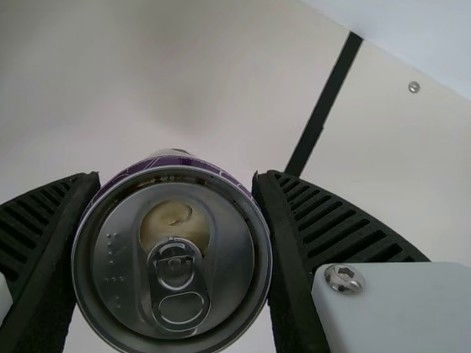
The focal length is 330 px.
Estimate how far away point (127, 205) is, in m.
0.09
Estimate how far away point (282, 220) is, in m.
0.09
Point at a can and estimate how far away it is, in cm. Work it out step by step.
Position in the image: (172, 256)
Endpoints: (88, 205), (255, 316)
Apparent size = √((255 - 88)² + (316 - 205)²) = 201 px
Actual size ≈ 5.5 cm
Depth = focal length · actual size / apparent size = 330 · 5.5 / 201 = 9.0 cm
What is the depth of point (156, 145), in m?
0.35
